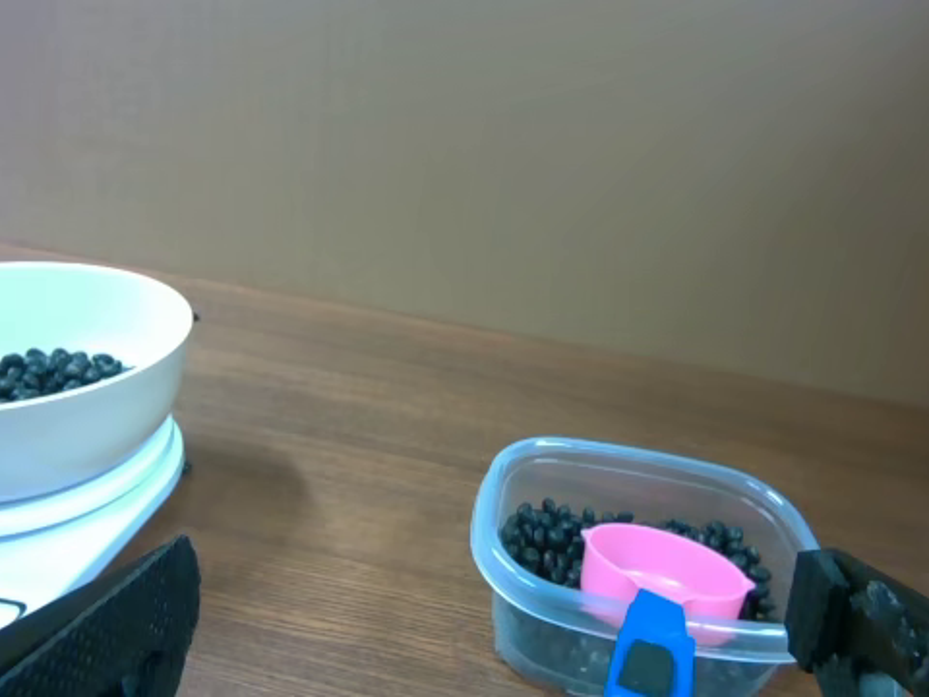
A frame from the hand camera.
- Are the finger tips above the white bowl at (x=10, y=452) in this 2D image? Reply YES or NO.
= NO.
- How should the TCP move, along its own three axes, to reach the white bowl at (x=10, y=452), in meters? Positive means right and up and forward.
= (-0.21, -0.08, 0.14)
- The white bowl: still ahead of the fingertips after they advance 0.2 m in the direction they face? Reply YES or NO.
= NO.
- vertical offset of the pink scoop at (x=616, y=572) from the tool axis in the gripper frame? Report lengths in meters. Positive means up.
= -0.13
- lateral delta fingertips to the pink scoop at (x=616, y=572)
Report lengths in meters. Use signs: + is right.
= 0.05
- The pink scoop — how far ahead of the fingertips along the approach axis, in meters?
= 0.13
